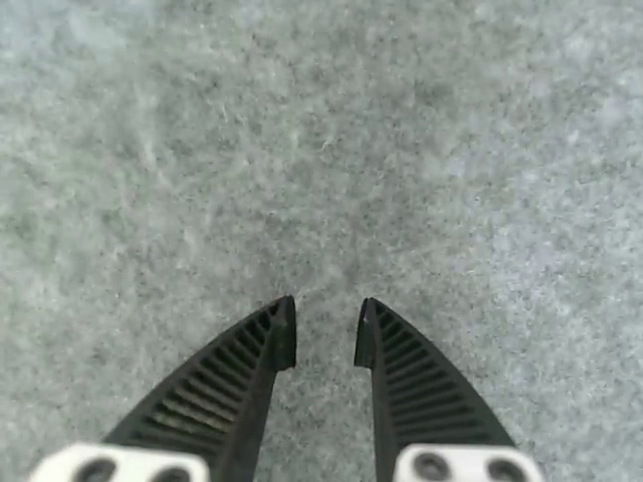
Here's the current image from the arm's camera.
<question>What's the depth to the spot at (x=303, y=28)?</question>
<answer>Close to 0.140 m.</answer>
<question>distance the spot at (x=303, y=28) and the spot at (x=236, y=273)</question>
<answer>Straight line: 0.077 m.</answer>
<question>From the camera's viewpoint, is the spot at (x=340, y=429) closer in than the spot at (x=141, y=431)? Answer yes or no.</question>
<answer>No</answer>
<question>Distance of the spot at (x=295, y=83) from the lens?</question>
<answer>It's roughly 0.139 m from the lens.</answer>
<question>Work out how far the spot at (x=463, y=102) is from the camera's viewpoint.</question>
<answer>Its depth is about 0.143 m.</answer>
